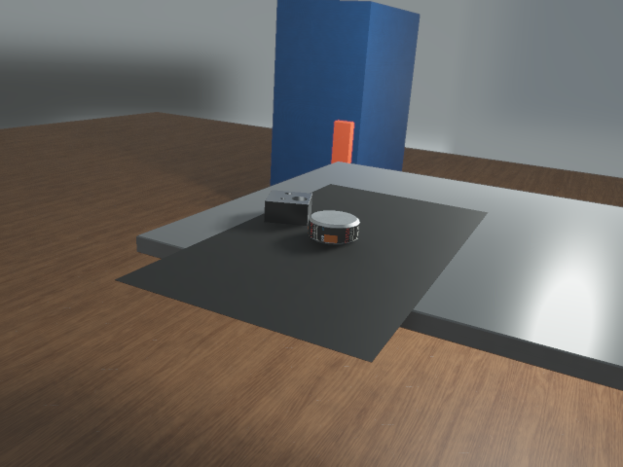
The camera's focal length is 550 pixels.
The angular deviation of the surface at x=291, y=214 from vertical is 0°.
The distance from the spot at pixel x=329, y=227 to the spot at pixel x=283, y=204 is 12.5 cm.
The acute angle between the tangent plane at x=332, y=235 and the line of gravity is 0°.
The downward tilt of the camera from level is 19°.
